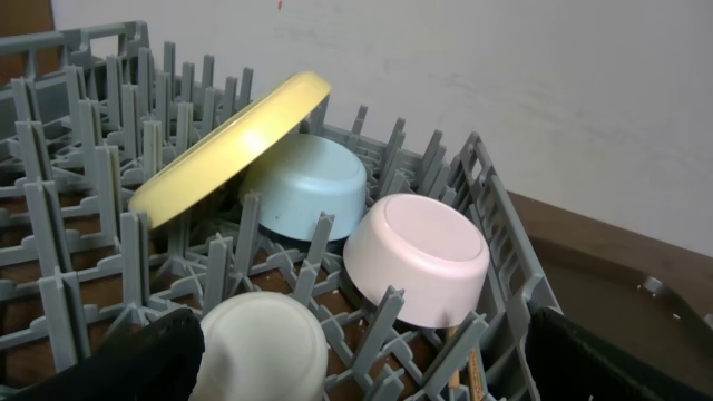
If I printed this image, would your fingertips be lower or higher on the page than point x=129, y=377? In the image, the fingertips appear higher than point x=129, y=377.
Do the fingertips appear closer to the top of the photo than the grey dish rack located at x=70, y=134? No.
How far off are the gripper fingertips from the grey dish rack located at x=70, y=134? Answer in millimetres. Something like 421 mm.
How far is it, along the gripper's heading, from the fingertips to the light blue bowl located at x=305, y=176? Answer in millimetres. 193 mm forward.
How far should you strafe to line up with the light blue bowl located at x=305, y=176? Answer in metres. I'd say 0.041 m left.
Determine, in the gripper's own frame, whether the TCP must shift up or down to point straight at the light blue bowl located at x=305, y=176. Go down.
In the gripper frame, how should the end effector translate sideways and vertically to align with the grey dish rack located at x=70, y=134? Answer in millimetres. The gripper should go 300 mm left and 29 mm down.
